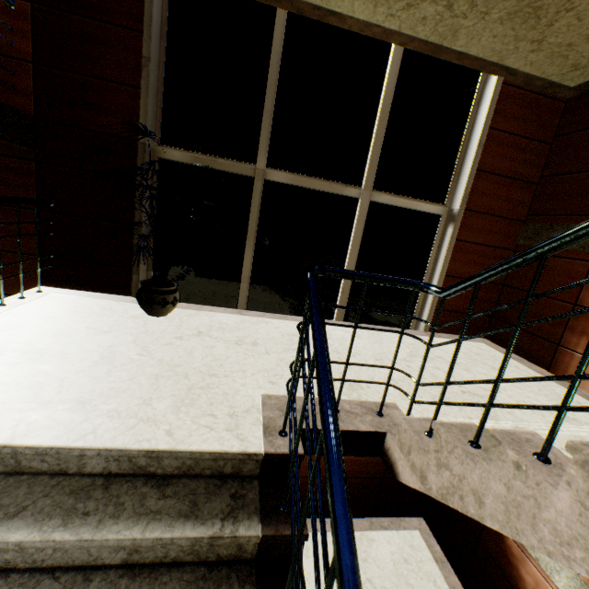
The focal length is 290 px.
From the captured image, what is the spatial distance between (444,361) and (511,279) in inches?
75.6

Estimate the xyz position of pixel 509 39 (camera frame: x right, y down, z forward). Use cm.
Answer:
(213, -253, 292)

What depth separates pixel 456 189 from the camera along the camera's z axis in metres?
3.96

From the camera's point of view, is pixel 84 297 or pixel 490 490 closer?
pixel 490 490

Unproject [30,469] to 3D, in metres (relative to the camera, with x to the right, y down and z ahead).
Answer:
(-1.27, 0.84, 1.42)

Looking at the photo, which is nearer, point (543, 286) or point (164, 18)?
point (164, 18)

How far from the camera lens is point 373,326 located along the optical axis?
13.6 ft

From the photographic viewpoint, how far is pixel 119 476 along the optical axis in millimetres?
1486

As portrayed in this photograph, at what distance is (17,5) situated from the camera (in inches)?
109

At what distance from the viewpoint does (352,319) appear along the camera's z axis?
431cm

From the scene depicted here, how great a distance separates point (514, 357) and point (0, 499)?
4919mm

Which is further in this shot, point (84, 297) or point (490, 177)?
point (490, 177)

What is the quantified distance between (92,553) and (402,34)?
4.73m

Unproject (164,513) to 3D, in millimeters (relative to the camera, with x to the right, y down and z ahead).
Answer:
(-595, 1003, 1346)

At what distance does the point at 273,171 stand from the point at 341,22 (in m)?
1.63

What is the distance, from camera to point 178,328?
2932 millimetres

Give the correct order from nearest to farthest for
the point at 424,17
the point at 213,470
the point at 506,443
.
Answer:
the point at 506,443
the point at 213,470
the point at 424,17

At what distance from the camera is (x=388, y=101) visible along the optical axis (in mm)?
3562

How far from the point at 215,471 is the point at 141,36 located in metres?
3.96

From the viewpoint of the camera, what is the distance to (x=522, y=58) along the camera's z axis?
316 centimetres

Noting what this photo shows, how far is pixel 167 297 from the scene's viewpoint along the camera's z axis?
118 inches

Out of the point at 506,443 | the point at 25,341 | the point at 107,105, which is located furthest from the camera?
the point at 107,105

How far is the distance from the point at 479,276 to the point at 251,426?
148cm
